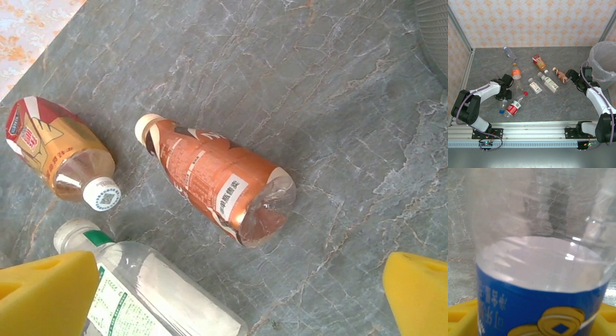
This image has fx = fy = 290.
Could you estimate how far the brown bottle seen at column 215, row 184 is from the fingertips of the gripper? Answer: 90 mm
